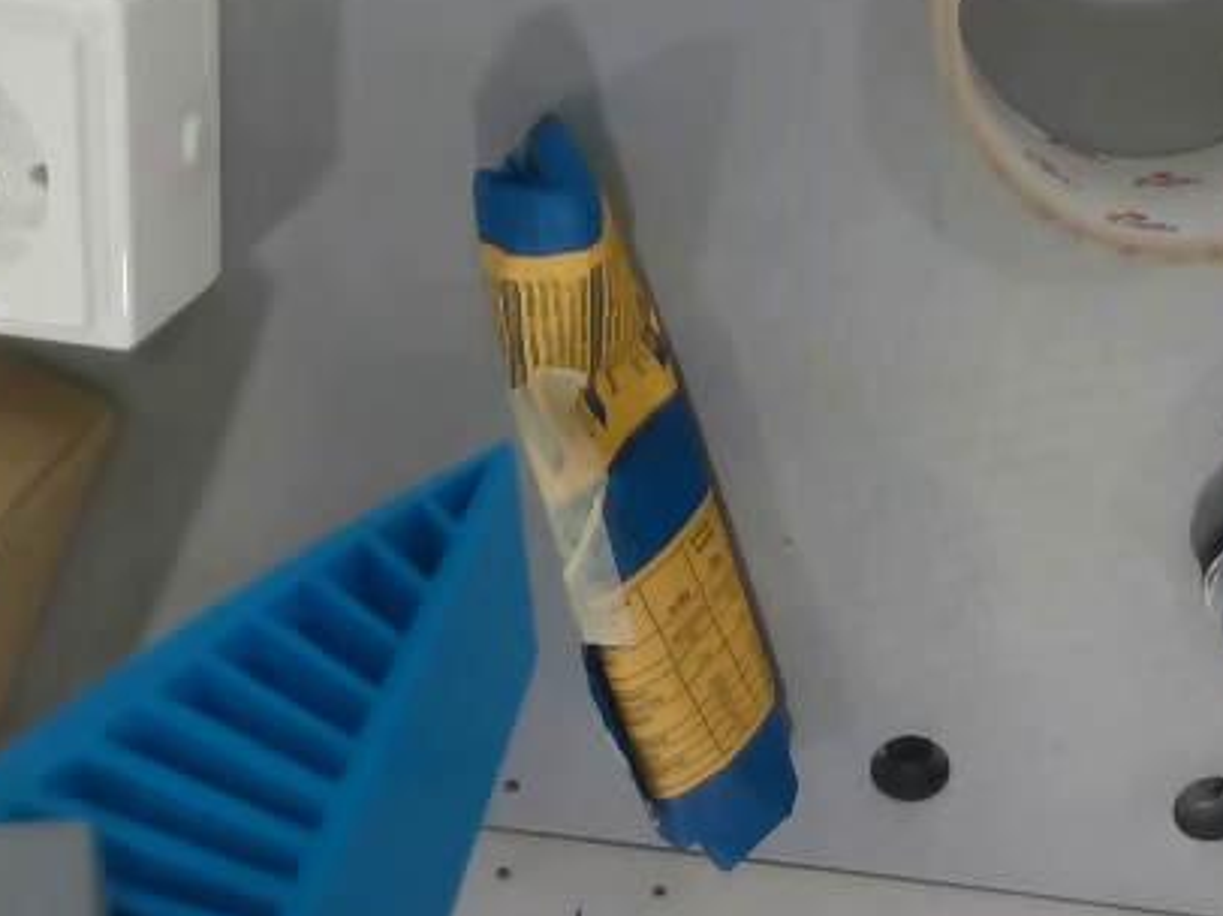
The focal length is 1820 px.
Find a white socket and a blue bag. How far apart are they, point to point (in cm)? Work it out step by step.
White socket: at (49, 116), depth ≈ 29.8 cm
Blue bag: at (631, 528), depth ≈ 34.9 cm
Offset in the image plane ≈ 11.1 cm
Depth offset = 34.9 - 29.8 = 5.1 cm
Total distance = √(offset in the image plane² + depth offset²) = √(11.1² + 5.1²) = 12.2 cm
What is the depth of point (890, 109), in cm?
34.7
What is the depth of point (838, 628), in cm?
39.6
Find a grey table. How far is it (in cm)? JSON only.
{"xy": [908, 402], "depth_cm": 37.3}
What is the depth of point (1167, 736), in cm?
40.9
